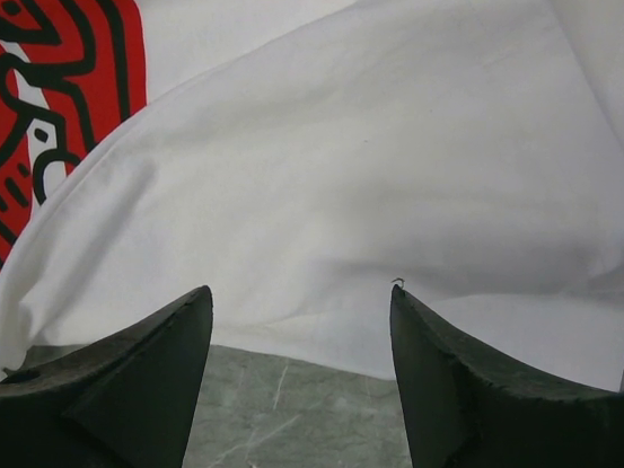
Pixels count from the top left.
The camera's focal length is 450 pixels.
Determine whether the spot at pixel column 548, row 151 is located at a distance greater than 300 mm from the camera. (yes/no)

no

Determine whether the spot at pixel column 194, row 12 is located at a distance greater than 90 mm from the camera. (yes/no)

yes

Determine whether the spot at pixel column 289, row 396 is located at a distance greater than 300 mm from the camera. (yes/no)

no

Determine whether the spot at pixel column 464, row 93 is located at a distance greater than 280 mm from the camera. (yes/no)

no

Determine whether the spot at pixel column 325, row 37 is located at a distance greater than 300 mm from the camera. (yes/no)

no

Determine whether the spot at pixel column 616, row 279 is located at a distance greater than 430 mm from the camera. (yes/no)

no

